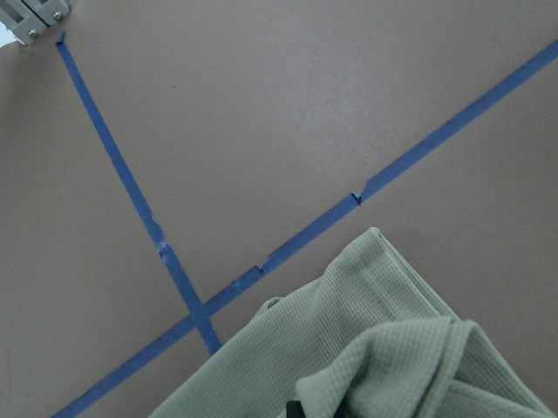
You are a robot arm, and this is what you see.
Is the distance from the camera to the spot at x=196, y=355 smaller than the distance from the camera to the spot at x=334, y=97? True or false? true
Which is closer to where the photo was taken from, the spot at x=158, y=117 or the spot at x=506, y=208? the spot at x=506, y=208
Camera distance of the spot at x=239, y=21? 14.2 in
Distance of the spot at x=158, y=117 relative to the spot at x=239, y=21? 4.5 in
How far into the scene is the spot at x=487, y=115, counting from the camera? 10.1 in
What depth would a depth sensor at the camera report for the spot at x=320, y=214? 10.3 in
